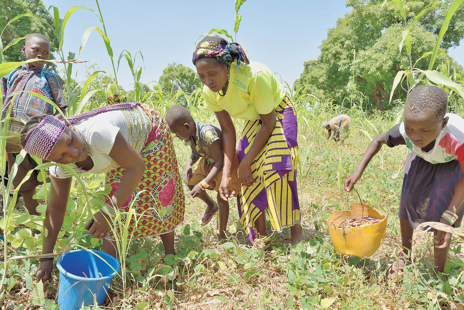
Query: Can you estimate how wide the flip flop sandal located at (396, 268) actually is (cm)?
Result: approx. 7.5 cm
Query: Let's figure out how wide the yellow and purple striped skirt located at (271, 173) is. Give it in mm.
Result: approx. 394 mm
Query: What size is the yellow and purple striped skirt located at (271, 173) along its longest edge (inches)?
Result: approx. 39.9 in
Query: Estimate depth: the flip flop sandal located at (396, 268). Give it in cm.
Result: approx. 210.1 cm
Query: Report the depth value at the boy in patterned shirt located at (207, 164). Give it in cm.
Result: approx. 274.3 cm
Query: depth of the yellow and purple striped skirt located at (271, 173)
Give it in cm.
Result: approx. 227.8 cm
